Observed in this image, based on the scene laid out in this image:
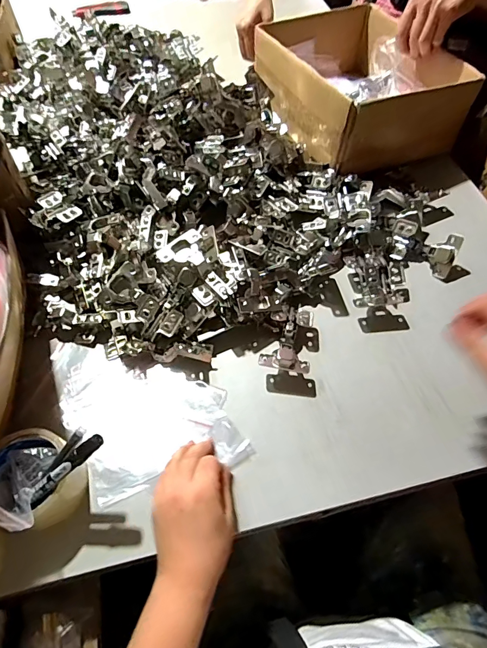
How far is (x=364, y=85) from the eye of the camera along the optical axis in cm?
75.7

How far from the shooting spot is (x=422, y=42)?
0.664m

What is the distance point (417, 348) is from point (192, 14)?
106.7 centimetres

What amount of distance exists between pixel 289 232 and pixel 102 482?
40.3 centimetres

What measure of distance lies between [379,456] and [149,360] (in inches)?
11.74

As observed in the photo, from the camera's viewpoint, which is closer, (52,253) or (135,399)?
(135,399)

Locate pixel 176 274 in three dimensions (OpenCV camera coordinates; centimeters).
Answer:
(-8.7, -6.4, 51.6)

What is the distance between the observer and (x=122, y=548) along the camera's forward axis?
411 millimetres

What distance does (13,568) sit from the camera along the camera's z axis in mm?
399

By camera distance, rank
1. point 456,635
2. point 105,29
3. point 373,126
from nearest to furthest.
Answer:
point 456,635
point 373,126
point 105,29

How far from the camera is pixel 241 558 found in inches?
21.35

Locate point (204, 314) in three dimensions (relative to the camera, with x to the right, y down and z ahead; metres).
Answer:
(-0.050, -0.012, 0.509)

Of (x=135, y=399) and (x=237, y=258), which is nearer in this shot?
(x=135, y=399)

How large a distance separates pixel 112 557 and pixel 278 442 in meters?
0.208

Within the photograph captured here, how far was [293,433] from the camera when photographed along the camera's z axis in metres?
0.462

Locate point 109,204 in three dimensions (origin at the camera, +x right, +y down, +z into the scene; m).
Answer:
(-0.211, -0.189, 0.631)

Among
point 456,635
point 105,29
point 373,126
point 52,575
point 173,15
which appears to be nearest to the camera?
point 52,575

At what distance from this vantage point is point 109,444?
0.467 meters

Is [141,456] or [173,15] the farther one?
[173,15]

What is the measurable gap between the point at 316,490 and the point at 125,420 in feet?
0.768

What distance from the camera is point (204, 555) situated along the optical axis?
355 mm

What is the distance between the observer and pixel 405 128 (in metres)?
0.680

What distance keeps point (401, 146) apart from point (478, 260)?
0.257 meters
